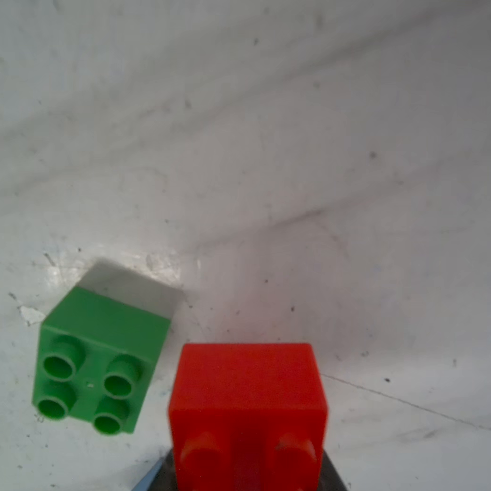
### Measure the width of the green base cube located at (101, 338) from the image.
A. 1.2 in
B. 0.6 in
A.

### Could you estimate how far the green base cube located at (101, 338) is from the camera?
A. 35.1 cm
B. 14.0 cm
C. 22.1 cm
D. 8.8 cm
D.

